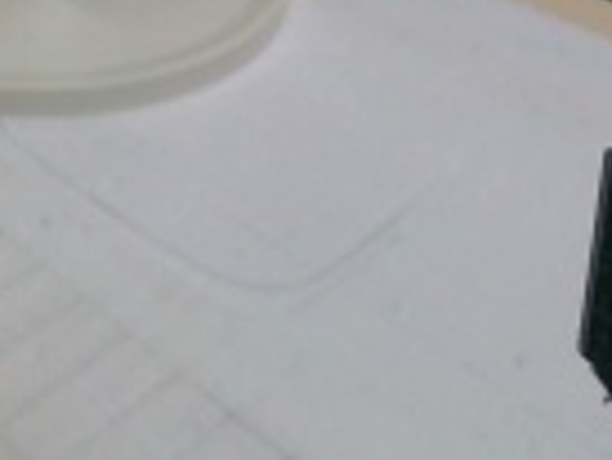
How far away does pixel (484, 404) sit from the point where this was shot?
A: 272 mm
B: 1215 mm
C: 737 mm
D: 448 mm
A
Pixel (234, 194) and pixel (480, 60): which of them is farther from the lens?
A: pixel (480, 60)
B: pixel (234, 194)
A
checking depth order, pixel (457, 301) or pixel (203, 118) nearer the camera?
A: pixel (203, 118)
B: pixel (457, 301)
B
